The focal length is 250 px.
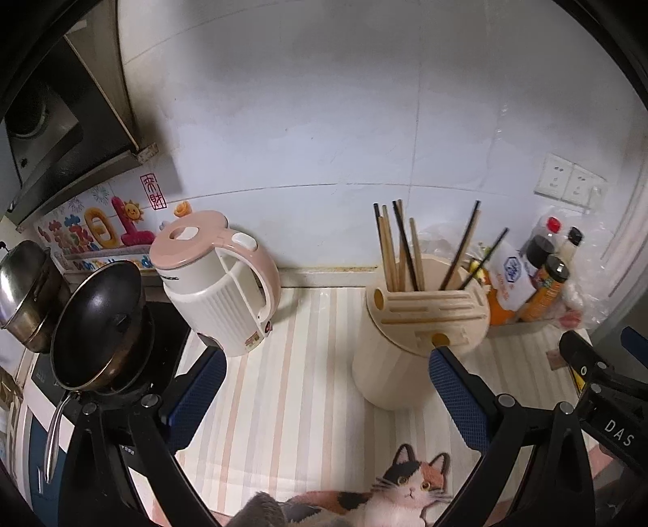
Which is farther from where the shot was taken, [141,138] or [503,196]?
[503,196]

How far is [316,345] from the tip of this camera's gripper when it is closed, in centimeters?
31.1

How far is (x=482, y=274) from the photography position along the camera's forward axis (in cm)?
33.4

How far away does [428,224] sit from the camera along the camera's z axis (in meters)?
0.406

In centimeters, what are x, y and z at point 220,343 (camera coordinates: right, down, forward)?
(-18.0, 11.5, 38.0)

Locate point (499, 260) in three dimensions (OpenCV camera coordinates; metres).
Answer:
(0.289, -0.026, 0.344)

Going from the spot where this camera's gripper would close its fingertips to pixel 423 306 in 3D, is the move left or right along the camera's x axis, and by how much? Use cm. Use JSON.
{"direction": "right", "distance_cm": 9.7}

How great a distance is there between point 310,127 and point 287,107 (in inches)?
1.75

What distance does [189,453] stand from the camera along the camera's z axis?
283 mm

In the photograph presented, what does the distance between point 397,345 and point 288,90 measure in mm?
330

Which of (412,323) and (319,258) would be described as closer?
(412,323)

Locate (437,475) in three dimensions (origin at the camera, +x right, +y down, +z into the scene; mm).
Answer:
(164, 297, 253)

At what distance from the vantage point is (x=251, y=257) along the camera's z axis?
0.292 m

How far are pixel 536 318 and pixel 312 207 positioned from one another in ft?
1.629

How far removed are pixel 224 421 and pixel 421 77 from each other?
0.584 m

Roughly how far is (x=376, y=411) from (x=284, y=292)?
0.974 feet

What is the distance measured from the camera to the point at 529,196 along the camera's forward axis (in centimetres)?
33.0

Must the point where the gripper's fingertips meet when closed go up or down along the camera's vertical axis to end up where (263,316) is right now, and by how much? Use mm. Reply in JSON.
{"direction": "down", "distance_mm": 32}

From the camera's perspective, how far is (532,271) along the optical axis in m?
0.366

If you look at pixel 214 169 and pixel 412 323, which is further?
pixel 214 169

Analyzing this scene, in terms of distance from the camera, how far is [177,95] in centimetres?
24.2

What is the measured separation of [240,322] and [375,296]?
0.227m

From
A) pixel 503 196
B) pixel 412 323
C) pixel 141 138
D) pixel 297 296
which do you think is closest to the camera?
pixel 412 323

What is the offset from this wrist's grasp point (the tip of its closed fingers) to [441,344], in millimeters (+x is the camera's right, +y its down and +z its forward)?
(106, 29, 77)

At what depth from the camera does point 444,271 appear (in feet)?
0.904

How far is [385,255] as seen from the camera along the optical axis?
0.257m

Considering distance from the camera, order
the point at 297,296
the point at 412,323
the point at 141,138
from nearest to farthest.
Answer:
the point at 412,323 → the point at 141,138 → the point at 297,296
